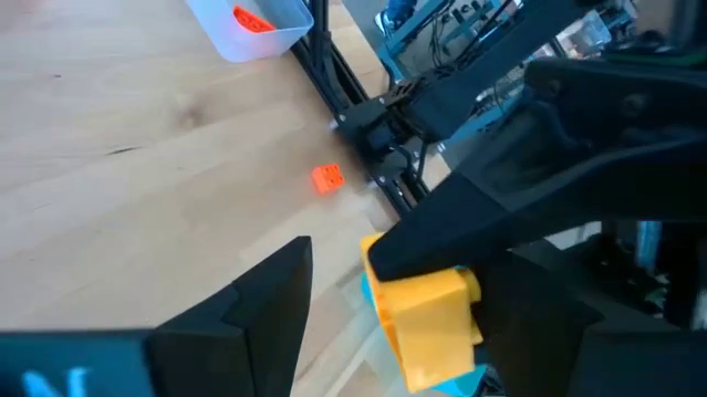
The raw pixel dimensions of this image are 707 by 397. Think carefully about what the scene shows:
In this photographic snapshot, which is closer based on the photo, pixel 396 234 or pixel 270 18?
pixel 396 234

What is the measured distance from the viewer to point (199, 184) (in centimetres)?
38.2

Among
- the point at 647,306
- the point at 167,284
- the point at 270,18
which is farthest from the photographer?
the point at 270,18

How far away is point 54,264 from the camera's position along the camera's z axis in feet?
0.932

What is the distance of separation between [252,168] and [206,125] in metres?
0.071

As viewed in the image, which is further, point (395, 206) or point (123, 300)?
point (395, 206)

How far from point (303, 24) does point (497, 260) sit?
1.594ft

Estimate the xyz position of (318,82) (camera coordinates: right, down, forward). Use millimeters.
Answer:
(-54, -176, 542)

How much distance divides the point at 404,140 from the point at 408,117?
0.051 meters

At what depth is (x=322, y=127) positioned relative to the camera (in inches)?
20.62

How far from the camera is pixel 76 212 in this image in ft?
1.001

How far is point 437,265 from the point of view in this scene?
90 mm

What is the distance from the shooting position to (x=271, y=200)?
430mm

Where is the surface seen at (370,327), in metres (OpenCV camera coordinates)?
(0.021, 0.163, 0.451)

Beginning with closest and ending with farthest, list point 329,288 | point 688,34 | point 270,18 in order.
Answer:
point 688,34 < point 329,288 < point 270,18

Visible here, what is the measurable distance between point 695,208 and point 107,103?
0.434m

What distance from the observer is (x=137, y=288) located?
0.314 m

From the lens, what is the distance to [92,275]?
0.972 feet

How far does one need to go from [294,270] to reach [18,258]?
31.0 centimetres

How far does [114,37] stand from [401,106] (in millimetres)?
346

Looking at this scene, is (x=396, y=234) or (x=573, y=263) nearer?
(x=396, y=234)

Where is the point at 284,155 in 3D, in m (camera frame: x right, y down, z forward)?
(-0.089, -0.056, 0.465)

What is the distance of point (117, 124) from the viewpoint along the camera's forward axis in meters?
0.352
